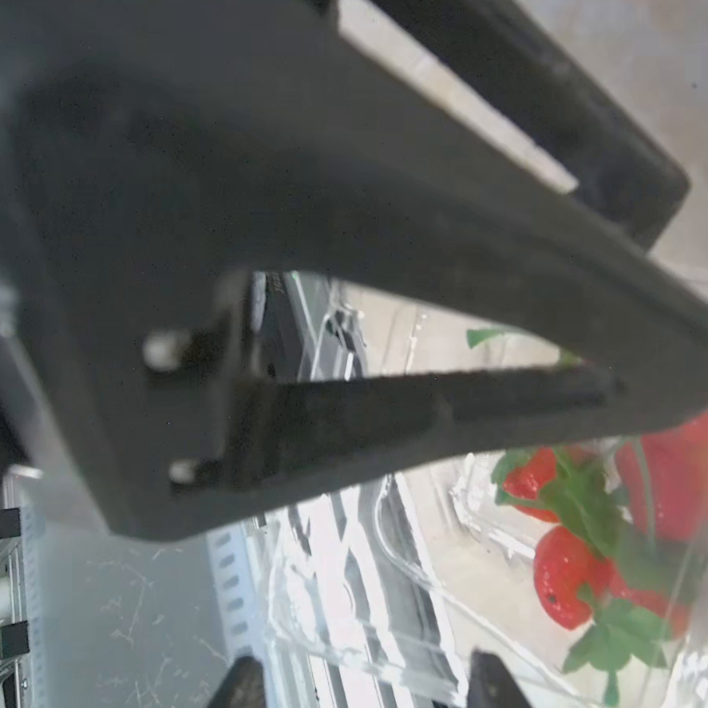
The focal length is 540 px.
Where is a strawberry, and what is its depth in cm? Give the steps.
Position in the image: (567, 567)
Edges: (542, 606), (589, 548)
Apparent size = √((589 − 542)² + (606 − 548)²) = 75 px
Actual size ≈ 2.1 cm
Distance from the camera = focal length × actual size / apparent size = 540 × 2.1 / 75 = 15.1 cm
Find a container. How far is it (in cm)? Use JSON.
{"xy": [402, 561], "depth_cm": 20.9}
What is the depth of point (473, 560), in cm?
18.8
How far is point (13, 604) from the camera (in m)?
0.554
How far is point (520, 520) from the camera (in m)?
0.177
